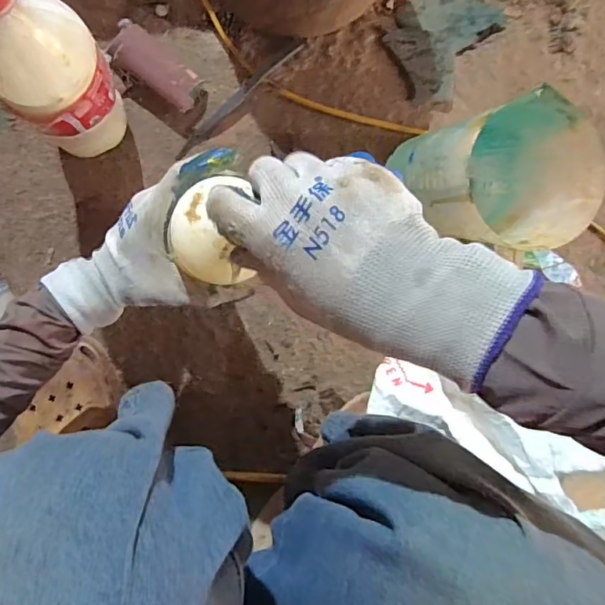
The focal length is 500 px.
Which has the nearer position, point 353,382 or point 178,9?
point 178,9

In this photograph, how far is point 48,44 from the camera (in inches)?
11.81

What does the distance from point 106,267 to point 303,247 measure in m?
0.201

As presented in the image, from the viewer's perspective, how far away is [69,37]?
320 millimetres

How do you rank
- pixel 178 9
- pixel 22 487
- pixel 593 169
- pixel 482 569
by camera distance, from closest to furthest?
pixel 22 487 < pixel 482 569 < pixel 593 169 < pixel 178 9

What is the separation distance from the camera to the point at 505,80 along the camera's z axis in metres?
0.651

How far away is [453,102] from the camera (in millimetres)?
647

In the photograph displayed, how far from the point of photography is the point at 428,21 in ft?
2.011

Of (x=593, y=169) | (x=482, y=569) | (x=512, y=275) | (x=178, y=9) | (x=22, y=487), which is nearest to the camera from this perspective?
(x=22, y=487)

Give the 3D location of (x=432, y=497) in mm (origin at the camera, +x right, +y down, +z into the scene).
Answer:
(70, 106, 317)

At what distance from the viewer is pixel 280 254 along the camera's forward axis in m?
0.244

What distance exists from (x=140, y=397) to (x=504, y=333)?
0.978 feet

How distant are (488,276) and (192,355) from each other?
44.1 centimetres

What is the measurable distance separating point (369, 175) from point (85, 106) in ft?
0.873

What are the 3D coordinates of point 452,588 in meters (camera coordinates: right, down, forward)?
(0.067, 0.130, 0.272)

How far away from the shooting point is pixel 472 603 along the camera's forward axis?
0.870 feet

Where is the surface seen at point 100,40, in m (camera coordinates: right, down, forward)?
(-0.234, -0.305, 0.511)

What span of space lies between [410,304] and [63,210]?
462 millimetres

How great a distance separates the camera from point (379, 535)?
1.021ft

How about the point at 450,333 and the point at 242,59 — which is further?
the point at 242,59

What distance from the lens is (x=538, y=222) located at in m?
0.533

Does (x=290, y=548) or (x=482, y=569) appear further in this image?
(x=290, y=548)

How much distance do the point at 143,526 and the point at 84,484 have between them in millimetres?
32
